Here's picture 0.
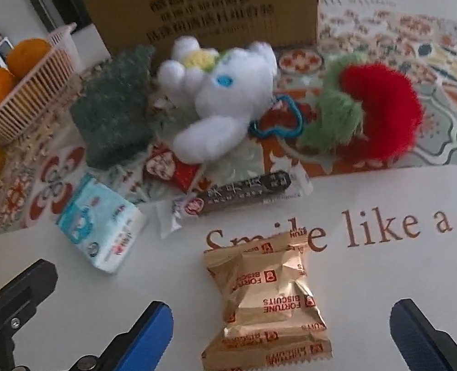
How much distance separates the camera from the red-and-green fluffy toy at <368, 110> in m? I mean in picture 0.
0.154 m.
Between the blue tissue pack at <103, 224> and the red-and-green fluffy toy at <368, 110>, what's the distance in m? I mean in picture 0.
0.191 m.
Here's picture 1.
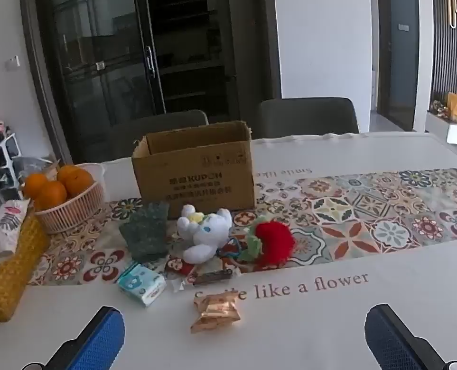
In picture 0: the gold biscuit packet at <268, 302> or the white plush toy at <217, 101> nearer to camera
The gold biscuit packet.
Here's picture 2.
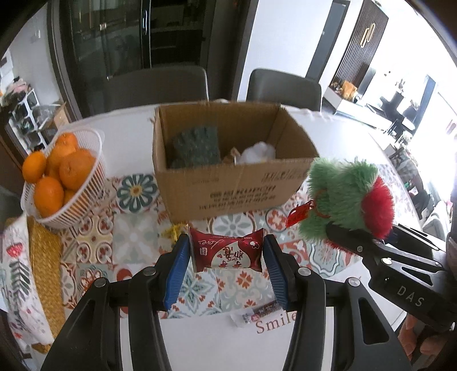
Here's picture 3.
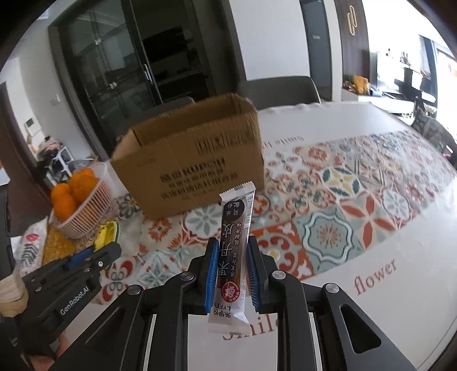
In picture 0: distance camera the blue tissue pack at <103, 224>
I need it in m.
0.186 m.
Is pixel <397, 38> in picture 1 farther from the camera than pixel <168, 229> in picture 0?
Yes.
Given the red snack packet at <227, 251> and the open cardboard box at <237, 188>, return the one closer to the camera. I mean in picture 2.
The red snack packet.
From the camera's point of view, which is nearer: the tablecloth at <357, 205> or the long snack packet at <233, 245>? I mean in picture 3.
The long snack packet.
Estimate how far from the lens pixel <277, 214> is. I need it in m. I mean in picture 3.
0.283 m.
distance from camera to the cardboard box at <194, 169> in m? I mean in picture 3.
0.258 m.
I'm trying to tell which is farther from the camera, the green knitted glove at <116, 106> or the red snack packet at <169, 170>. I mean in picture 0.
The green knitted glove.
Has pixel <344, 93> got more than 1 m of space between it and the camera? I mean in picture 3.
Yes.
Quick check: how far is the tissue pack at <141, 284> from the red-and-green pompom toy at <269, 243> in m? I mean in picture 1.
0.209 m.
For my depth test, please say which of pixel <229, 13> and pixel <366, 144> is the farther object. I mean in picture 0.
Pixel <229, 13>.
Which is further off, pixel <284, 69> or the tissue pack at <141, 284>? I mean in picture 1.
Pixel <284, 69>.
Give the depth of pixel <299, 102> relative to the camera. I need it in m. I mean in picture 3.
0.629 m.
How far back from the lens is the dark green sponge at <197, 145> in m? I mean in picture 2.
0.300 m.
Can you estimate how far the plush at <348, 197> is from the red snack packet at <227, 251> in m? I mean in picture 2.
0.092 m.
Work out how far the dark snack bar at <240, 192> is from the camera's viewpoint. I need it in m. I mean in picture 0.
0.183 m.
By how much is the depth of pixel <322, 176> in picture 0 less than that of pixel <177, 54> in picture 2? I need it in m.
2.004 m.
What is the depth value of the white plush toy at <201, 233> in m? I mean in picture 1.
0.477 m.
